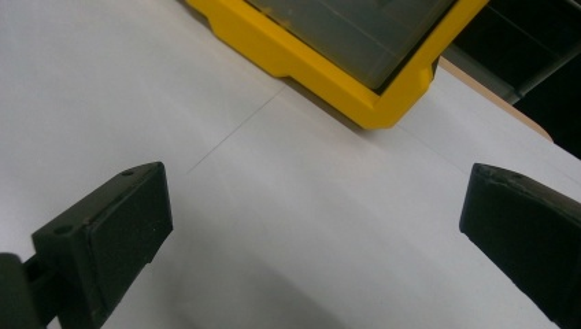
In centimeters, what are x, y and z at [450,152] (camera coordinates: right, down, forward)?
(12.2, -0.9, 22.4)

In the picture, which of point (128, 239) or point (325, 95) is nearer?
point (128, 239)

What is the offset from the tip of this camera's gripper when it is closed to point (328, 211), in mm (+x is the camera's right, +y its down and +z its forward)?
(10, 15, 36)

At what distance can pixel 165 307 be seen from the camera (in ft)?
0.327

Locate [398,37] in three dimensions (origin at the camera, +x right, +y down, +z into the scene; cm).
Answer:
(5.7, -6.6, 15.4)

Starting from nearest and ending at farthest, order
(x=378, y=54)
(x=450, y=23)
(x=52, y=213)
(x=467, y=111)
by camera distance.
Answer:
1. (x=52, y=213)
2. (x=450, y=23)
3. (x=378, y=54)
4. (x=467, y=111)

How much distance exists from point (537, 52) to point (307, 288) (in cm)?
141.9

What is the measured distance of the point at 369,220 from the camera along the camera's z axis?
0.156 metres

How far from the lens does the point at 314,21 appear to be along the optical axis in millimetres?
169

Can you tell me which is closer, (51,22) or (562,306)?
(562,306)

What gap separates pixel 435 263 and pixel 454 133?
0.131 m

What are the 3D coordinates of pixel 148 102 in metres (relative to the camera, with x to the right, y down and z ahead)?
(-0.069, -0.031, 0.145)

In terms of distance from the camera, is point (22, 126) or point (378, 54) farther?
point (378, 54)

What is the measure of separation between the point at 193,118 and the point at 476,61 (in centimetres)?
143.3

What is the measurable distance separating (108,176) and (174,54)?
0.087m

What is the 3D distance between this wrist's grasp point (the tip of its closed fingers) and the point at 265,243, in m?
0.035

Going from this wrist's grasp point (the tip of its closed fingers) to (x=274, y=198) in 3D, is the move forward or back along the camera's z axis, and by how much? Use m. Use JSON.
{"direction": "forward", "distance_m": 0.029}

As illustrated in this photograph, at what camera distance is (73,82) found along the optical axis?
0.134 metres

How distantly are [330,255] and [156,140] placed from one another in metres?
0.095

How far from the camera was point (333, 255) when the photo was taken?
0.136 meters

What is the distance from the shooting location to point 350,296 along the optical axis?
127mm

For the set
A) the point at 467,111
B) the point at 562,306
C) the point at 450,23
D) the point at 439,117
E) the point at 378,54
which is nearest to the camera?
the point at 562,306

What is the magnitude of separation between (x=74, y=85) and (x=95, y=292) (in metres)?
0.118

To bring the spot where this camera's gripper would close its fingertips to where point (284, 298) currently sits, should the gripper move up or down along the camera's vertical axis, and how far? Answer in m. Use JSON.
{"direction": "down", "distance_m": 0.044}

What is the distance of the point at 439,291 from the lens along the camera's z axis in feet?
0.482

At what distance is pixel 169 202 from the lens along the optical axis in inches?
3.17

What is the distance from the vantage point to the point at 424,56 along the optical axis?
145 mm
